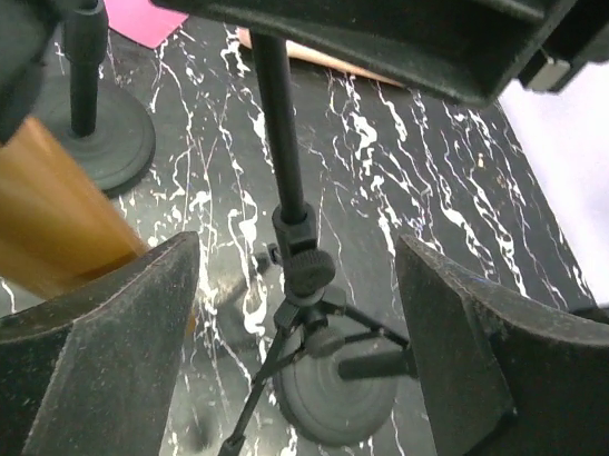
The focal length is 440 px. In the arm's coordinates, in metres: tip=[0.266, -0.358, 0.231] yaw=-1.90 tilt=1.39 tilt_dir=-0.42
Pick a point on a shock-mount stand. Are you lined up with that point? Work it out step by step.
Shock-mount stand: at (336, 394)
Going straight down, the gripper lands at: (170, 341)
Gap right in the picture ≈ 0.136 m
Gap up in the picture ≈ -0.031 m
Picture right, in the arm's axes = (cos(yaw), sin(yaw)) = (cos(-1.90), sin(-1.90)) = (-0.323, -0.946)
Picture up, in the arm's axes = (-sin(yaw), cos(yaw)) = (0.946, -0.323)
Move = gap right × picture right + gap up × picture up = 0.136 × (-0.323, -0.946) + (-0.031) × (0.946, -0.323) = (-0.073, -0.119) m
Goal = tip + move = (0.266, -0.358) + (-0.073, -0.119) = (0.193, -0.477) m
Distance to move = √((-0.073)² + (-0.119)²) = 0.140 m
Lined up (within 0.02 m)? 0.140 ≥ 0.02, so no
